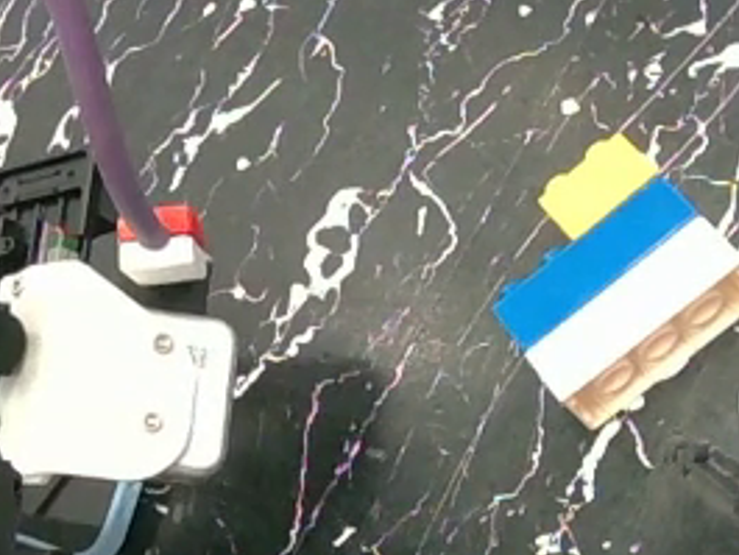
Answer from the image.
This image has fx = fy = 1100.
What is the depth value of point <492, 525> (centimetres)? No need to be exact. 34 cm
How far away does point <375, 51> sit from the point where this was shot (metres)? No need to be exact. 0.44 m
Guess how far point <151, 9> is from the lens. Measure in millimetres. 512 mm
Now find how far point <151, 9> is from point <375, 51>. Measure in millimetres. 133 mm
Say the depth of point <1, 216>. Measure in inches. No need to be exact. 13 in
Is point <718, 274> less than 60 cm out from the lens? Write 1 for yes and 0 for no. 1
